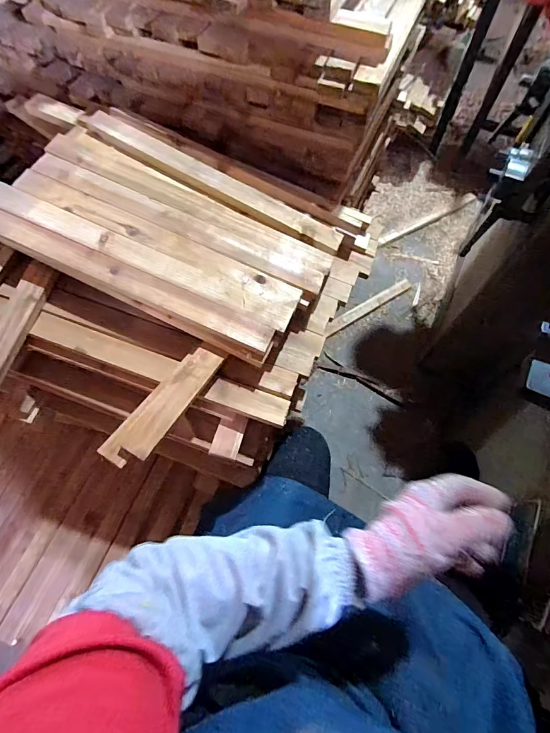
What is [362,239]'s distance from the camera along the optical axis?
71.3 cm

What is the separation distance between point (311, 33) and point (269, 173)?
0.711ft

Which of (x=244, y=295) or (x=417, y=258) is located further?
(x=417, y=258)

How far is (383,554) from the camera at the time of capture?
0.33m

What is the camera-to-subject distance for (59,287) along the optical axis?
582 millimetres

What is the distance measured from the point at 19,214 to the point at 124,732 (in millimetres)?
630

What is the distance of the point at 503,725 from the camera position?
0.46 meters

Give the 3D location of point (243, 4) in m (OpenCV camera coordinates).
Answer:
(-0.045, -0.517, 0.531)

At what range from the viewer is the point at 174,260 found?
56.2 cm

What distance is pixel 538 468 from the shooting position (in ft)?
2.09

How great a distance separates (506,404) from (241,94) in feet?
2.96

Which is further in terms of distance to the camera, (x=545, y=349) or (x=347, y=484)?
(x=347, y=484)

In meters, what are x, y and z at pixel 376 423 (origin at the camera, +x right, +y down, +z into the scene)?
(0.334, 0.187, 1.220)

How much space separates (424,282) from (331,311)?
0.94m

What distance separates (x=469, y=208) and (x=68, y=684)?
180.6 cm

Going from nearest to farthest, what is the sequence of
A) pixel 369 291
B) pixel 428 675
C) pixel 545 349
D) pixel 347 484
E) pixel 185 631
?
pixel 185 631 → pixel 545 349 → pixel 428 675 → pixel 347 484 → pixel 369 291

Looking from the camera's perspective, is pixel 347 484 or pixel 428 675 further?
pixel 347 484

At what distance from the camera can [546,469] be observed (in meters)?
0.62

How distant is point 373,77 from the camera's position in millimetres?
536

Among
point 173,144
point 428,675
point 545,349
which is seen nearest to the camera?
point 545,349

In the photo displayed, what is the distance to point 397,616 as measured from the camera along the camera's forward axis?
20.20 inches

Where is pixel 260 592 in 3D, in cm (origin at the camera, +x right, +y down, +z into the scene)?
(-1.3, 19.4, 32.0)

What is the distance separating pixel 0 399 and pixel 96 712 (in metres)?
0.68
